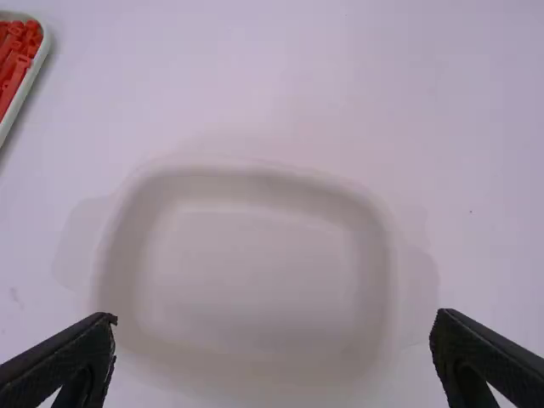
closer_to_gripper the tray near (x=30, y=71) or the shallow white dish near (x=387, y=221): shallow white dish
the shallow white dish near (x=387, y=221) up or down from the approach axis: down
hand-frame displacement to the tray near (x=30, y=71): left: 8.3 inches / up: 2.1 inches / forward: 9.2 inches
